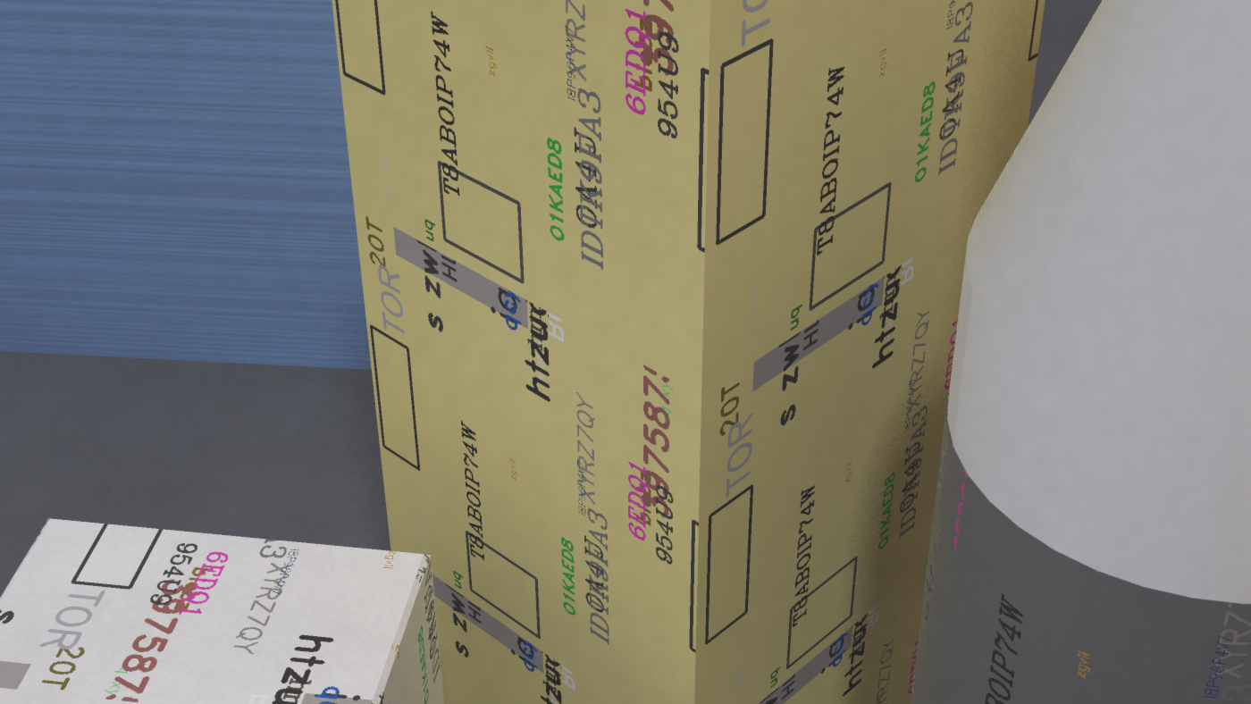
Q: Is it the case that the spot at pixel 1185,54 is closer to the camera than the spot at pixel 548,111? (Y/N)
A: Y.
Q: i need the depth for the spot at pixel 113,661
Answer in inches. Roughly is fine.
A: ~10 inches.
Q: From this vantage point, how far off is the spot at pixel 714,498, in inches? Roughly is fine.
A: ~10 inches.
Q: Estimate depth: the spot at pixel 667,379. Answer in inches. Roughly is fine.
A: ~9 inches.
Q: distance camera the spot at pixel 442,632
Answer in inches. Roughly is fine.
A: ~12 inches.
